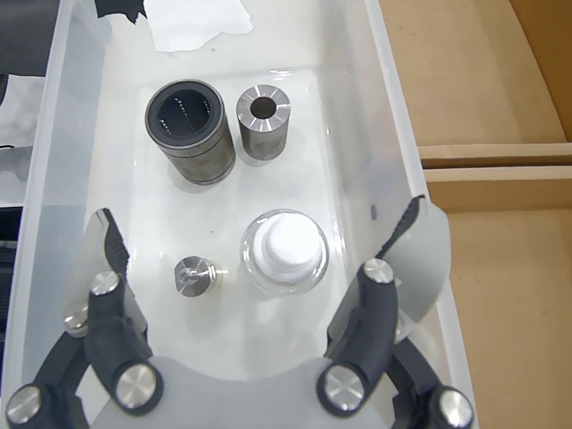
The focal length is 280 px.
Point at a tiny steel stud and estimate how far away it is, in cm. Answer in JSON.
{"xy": [195, 276], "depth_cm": 16.9}
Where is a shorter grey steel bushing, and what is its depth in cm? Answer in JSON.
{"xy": [264, 128], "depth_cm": 18.8}
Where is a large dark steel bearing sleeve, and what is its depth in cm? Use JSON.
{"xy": [190, 136], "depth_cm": 16.9}
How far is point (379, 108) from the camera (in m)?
0.150
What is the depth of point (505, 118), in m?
0.230
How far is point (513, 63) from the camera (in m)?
0.244
